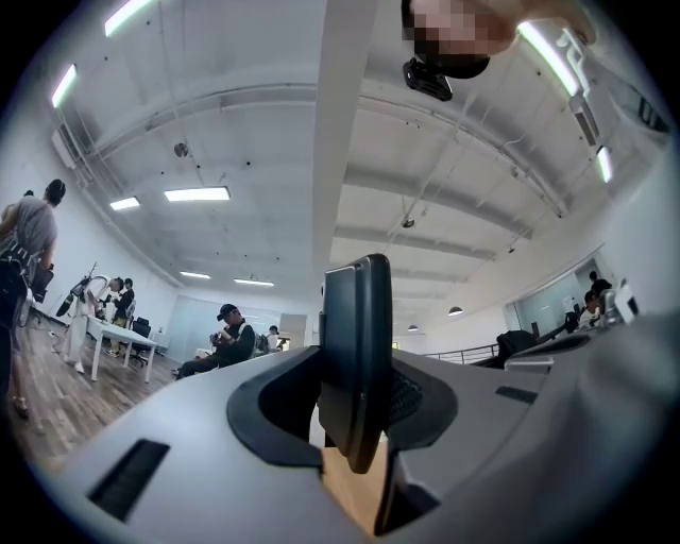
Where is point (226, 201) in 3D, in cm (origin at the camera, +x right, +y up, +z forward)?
(-247.4, 150.7, 297.9)

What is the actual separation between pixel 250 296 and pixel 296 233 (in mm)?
3427

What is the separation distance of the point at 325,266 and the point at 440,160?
256.0 centimetres

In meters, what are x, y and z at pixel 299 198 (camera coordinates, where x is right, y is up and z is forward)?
(-0.799, 1.426, 3.011)

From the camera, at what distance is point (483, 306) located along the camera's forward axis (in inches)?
189.45

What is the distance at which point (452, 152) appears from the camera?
193.8 cm

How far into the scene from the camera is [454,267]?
16.787 feet

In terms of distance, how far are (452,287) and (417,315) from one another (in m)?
2.425

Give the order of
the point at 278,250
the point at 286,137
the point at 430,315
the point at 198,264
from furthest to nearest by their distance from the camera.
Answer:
the point at 430,315 > the point at 198,264 > the point at 278,250 > the point at 286,137

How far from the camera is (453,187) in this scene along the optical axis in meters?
2.529

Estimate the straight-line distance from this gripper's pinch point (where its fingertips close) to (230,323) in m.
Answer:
2.303

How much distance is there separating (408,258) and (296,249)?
3.391 metres

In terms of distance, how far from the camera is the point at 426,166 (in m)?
2.251

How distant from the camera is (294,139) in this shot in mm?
2002

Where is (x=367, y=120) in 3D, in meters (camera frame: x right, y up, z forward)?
(0.382, 2.044, 1.723)

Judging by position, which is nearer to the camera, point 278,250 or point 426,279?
point 278,250

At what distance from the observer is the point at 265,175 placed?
2.538 m

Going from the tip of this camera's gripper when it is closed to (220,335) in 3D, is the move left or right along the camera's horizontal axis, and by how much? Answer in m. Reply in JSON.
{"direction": "left", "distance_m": 1.431}

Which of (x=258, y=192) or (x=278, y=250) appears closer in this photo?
(x=258, y=192)

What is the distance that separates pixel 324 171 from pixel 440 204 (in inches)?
108.10

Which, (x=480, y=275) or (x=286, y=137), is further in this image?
(x=480, y=275)

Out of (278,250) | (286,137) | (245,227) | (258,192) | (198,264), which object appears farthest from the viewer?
(198,264)

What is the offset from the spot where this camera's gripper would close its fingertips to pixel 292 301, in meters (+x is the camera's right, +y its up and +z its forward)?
(-1.746, -1.135, 5.730)

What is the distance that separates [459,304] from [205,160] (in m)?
9.178

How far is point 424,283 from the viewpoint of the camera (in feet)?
19.583

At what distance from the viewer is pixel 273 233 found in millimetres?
3926

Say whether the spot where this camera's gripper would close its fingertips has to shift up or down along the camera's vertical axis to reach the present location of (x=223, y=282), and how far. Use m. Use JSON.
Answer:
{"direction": "down", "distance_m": 0.443}
